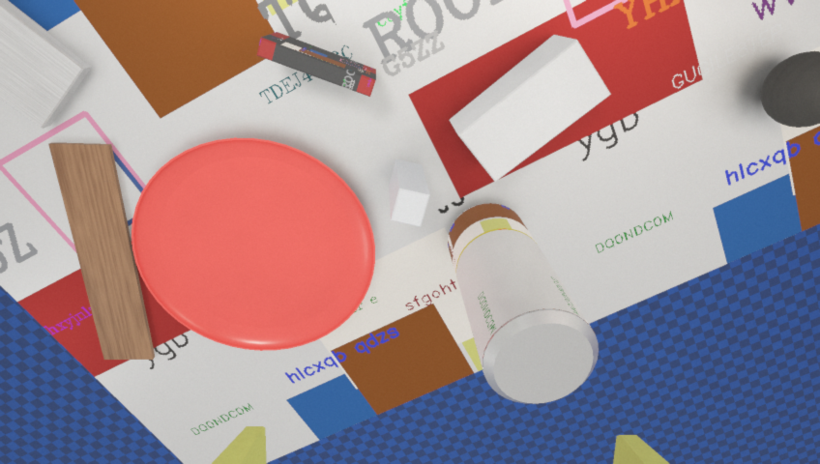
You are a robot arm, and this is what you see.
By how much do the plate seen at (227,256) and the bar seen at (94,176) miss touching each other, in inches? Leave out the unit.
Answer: 0.3
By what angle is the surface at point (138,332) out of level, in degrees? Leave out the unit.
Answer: 0
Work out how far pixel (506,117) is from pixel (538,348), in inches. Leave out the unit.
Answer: 4.9
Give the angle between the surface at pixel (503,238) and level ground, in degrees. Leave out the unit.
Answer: 90
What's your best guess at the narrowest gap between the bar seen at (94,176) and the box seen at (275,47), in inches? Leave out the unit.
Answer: 4.6
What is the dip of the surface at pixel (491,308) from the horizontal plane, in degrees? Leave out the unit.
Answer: 90
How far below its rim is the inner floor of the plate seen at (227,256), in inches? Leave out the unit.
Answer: 0.3
